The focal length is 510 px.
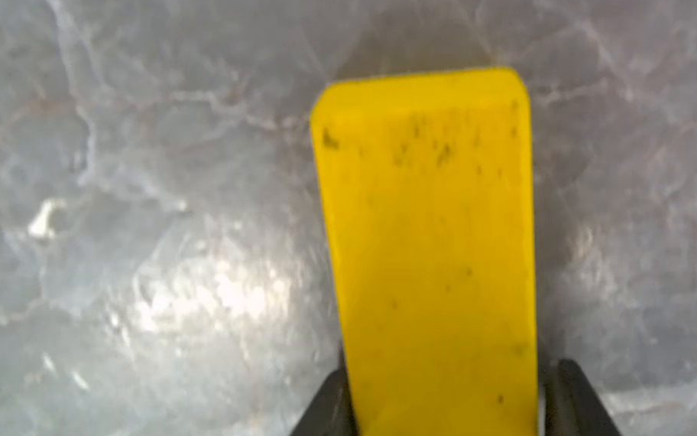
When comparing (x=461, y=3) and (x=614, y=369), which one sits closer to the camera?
(x=461, y=3)

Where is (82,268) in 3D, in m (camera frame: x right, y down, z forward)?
(-0.045, 0.007, 0.103)

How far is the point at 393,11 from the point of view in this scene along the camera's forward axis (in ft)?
0.247

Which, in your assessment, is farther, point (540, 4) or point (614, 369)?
point (614, 369)

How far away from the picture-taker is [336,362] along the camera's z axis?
0.105m

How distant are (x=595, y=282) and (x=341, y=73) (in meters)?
0.057

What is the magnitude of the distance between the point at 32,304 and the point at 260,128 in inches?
2.09

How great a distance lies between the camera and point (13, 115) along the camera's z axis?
0.303 ft

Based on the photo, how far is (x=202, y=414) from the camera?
11.4 centimetres

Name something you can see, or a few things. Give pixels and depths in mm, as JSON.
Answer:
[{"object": "yellow bar", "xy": [433, 229], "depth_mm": 74}]

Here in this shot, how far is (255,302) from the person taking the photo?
101 mm

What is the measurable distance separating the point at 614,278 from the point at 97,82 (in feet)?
0.303

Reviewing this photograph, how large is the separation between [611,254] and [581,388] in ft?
0.071

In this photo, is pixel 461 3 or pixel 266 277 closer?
pixel 461 3

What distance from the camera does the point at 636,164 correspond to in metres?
0.080

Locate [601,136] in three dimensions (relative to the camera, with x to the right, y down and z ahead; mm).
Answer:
(42, -12, 79)

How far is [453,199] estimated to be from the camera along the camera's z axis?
0.234ft

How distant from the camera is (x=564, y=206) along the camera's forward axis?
0.085 metres
